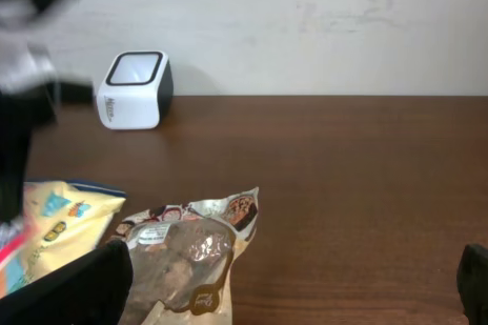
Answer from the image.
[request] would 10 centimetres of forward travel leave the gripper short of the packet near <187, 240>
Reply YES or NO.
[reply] YES
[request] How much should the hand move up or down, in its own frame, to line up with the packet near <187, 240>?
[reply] In gripper coordinates, the vertical correction needed to align with the packet near <187, 240> is 128 millimetres down.
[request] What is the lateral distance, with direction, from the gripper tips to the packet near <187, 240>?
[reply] For the packet near <187, 240>: 90 millimetres to the left.
